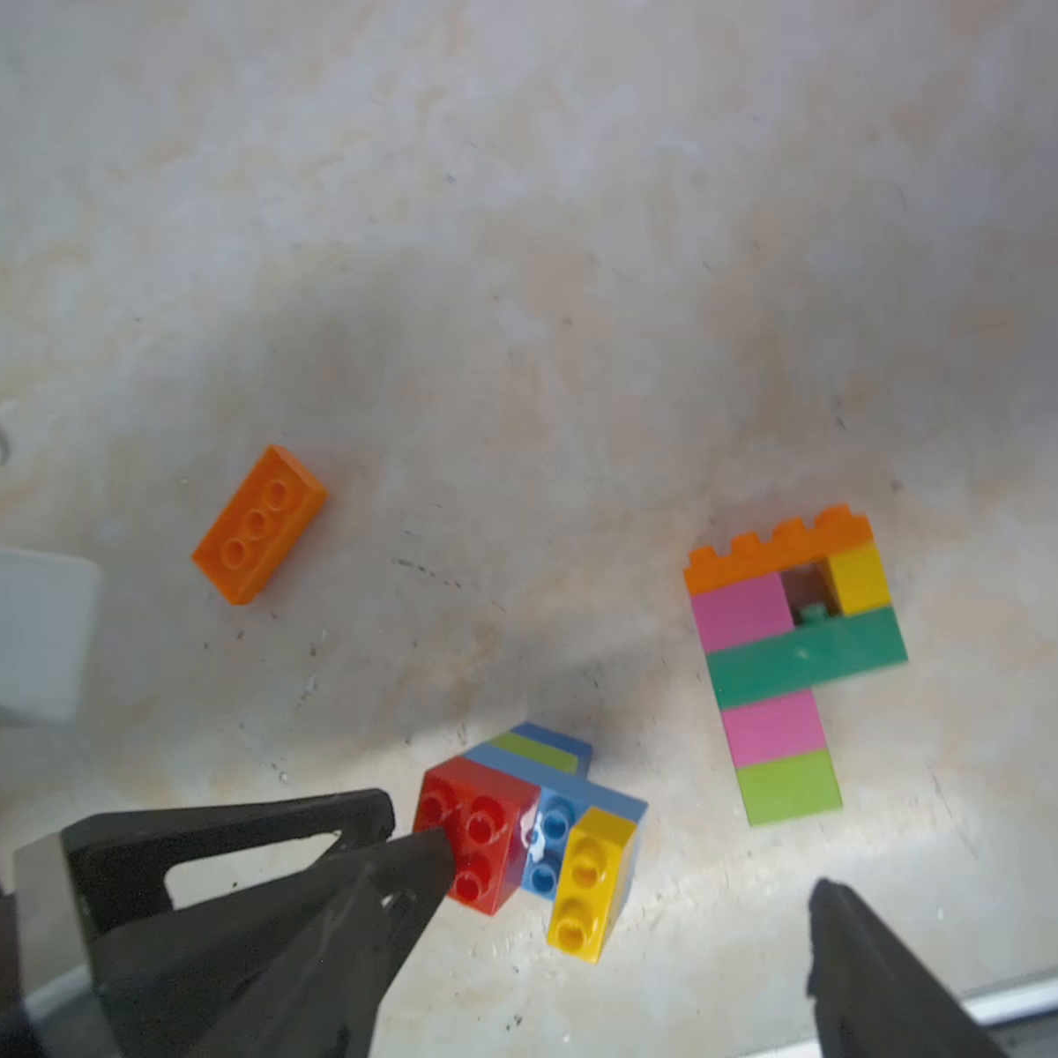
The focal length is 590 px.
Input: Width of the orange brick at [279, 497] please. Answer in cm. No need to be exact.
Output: 4 centimetres
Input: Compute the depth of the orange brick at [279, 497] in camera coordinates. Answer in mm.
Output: 267 millimetres
